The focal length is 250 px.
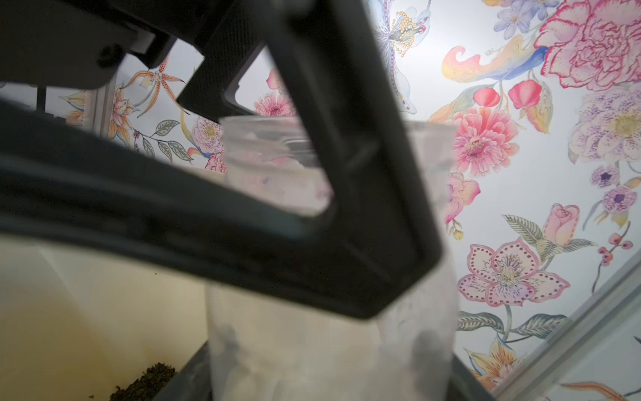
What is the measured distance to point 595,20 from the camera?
38.5 centimetres

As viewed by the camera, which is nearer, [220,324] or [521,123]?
[220,324]

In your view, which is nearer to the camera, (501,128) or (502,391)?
(501,128)

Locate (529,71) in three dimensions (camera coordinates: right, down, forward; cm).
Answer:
(35.4, -20.2, 42.1)

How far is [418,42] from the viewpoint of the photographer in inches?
18.28

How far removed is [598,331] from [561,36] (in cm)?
46.9

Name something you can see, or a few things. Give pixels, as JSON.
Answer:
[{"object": "jar", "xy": [332, 354]}]

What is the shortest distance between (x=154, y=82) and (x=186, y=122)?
140 millimetres

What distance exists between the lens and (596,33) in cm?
38.7

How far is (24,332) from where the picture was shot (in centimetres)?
20.3

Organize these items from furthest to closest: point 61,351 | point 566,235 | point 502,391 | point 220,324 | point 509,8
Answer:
1. point 502,391
2. point 566,235
3. point 509,8
4. point 61,351
5. point 220,324

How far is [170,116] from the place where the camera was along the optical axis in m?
0.679

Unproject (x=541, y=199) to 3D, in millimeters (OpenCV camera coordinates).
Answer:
(397, -2, 450)

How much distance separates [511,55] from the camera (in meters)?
0.425

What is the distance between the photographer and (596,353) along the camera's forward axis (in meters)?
0.433

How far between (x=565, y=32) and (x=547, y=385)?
0.579m

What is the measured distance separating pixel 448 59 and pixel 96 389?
672mm

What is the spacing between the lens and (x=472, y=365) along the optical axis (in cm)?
54.4
